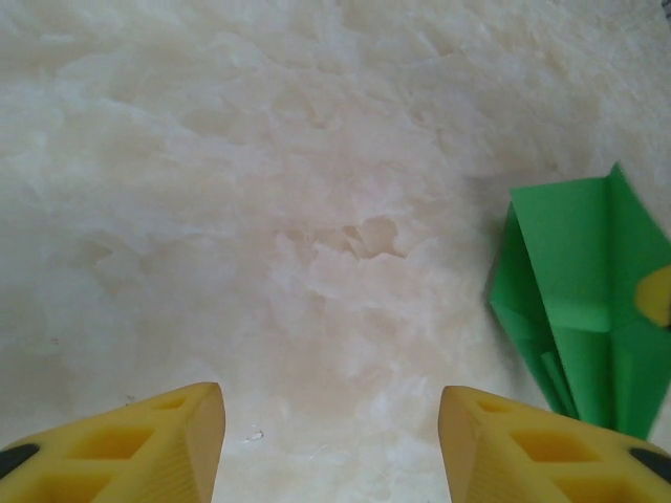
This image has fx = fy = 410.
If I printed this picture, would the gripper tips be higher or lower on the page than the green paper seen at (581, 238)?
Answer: lower
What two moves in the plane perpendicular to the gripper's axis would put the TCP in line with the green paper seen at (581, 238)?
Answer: 15.7cm right, 3.2cm down
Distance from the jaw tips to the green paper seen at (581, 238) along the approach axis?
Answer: 16.8cm
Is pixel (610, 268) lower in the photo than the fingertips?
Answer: no
